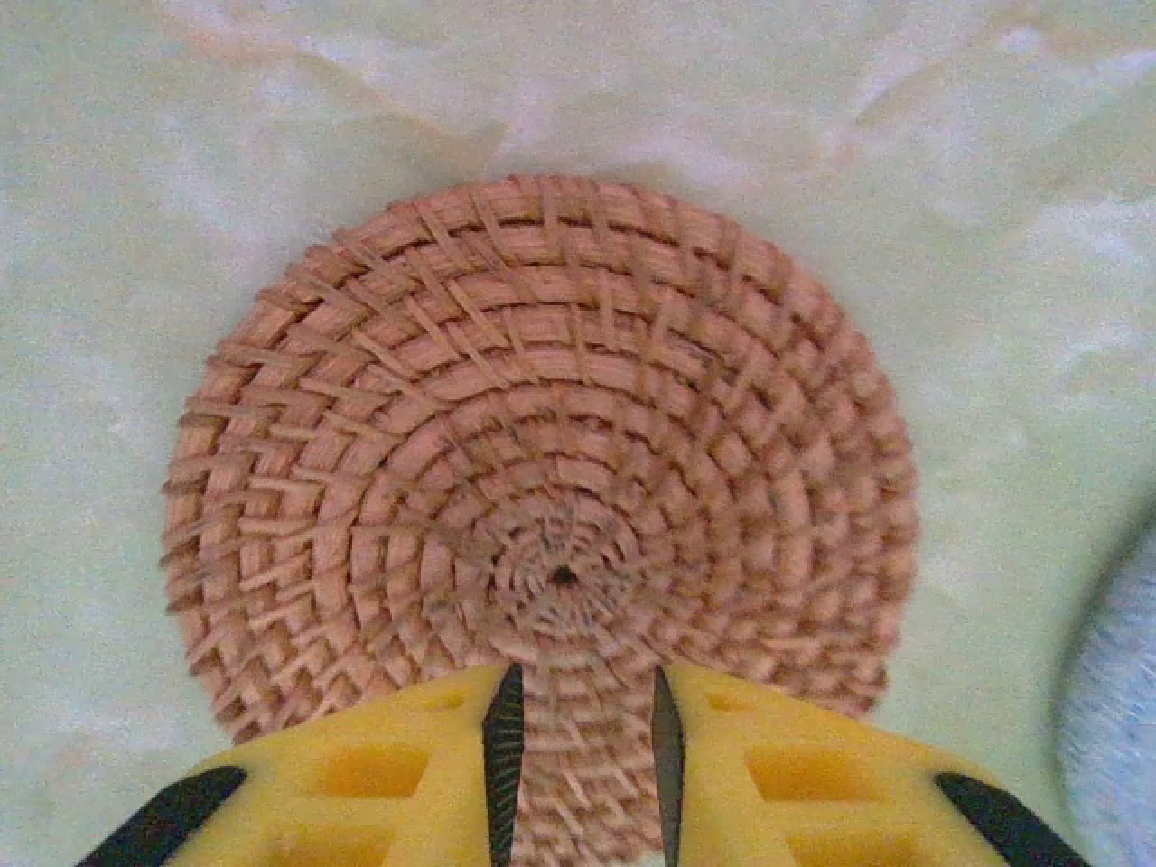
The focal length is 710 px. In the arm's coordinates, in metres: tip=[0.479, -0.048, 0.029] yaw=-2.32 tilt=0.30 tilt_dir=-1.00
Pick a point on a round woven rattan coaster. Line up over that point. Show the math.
Round woven rattan coaster: pixel (542, 452)
Where the gripper would land: (582, 624)
Gap right in the picture ~ -0.005 m
Gap up in the picture ~ 0.026 m
Picture right, in the arm's axes = (cos(yaw), sin(yaw)) = (cos(-2.32), sin(-2.32)) = (-0.681, -0.732)
Picture up, in the arm's axes = (-sin(yaw), cos(yaw)) = (0.732, -0.681)
Move = gap right * picture right + gap up * picture up = -0.005 * (-0.681, -0.732) + 0.026 * (0.732, -0.681) = (0.022, -0.014) m
Goal = tip + move = (0.479, -0.048) + (0.022, -0.014) = (0.501, -0.062) m
Distance to move = sqrt(0.022**2 + (-0.014)**2) = 0.026 m
Lined up before moving (within 0.02 m)? 0.026 >= 0.02, so no
